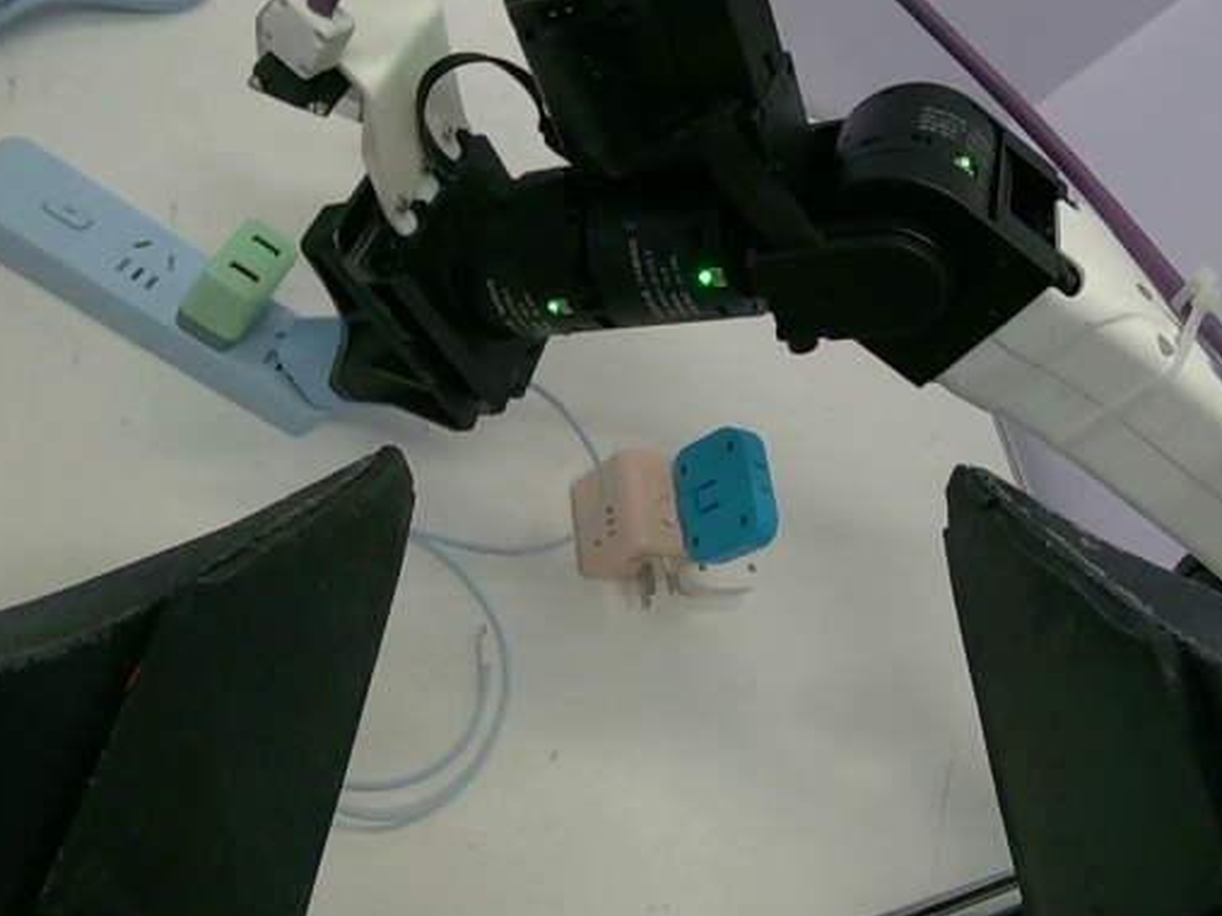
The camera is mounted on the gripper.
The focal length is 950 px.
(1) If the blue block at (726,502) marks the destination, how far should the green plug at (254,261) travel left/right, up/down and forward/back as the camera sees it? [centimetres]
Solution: 20.1 to the right, 11.4 down, 8.8 forward
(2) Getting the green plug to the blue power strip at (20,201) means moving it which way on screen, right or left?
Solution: left
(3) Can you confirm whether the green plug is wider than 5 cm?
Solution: no
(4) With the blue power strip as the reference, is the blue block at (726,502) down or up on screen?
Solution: down
